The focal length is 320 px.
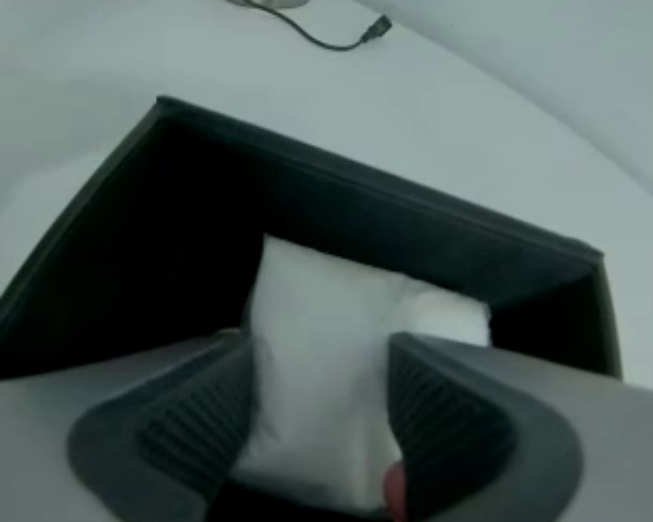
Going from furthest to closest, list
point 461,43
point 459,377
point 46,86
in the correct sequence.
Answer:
point 461,43, point 46,86, point 459,377

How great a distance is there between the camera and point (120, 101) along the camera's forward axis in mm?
214

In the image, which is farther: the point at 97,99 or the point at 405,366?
the point at 97,99

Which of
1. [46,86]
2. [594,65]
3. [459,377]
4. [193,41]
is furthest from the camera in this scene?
[594,65]

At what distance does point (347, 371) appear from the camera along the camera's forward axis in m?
0.12

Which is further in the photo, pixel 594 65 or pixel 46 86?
pixel 594 65

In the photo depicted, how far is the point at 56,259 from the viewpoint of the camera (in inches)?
3.27

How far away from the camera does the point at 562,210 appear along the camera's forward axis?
11.15 inches

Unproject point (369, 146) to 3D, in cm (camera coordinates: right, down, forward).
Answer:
(3.7, -9.4, 25.6)

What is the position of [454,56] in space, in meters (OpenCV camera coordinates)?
(0.185, -0.275, 0.372)

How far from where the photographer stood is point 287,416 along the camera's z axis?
0.12m

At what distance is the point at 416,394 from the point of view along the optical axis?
0.338 ft

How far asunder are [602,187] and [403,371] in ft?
1.29

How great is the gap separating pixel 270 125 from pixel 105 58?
0.18 m

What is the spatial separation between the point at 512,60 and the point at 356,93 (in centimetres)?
26.4

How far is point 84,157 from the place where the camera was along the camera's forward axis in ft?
0.62

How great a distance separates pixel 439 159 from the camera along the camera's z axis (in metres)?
0.27

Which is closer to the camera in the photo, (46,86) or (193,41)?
(46,86)

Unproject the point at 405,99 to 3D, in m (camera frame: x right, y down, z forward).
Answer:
(0.084, -0.162, 0.297)

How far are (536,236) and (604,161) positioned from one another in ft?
1.28

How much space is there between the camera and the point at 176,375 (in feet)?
0.27

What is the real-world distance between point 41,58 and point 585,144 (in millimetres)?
661

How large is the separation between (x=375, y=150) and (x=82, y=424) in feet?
0.83
